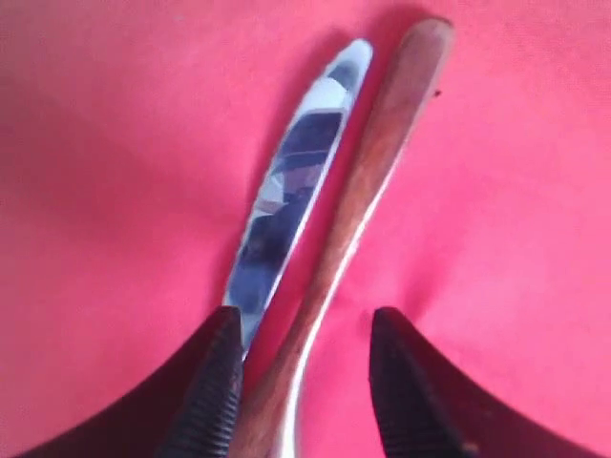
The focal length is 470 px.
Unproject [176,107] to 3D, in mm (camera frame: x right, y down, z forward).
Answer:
(-38, -31, 140)

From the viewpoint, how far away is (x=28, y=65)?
14.0 cm

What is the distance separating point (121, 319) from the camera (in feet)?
0.488

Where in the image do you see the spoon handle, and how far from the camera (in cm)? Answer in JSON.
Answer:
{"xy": [372, 162], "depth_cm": 13.9}

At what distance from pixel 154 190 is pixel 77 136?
0.027m

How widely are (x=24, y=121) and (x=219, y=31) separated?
6.4cm

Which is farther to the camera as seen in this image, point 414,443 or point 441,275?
point 441,275

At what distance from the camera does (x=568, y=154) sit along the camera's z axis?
0.450ft

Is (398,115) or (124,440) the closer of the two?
(124,440)

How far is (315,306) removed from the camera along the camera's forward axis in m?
0.143

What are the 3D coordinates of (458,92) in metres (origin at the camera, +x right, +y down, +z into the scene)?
(0.045, -0.034, 0.136)

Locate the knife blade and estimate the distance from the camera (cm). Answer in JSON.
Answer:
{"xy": [296, 181], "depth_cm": 14.1}

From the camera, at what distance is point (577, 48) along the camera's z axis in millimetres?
133

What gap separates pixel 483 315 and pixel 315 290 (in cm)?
5.2

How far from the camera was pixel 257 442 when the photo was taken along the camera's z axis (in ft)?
0.480

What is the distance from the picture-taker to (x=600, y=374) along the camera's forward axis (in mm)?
145

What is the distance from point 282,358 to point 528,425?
0.087m

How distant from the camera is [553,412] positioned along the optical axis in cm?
14.7
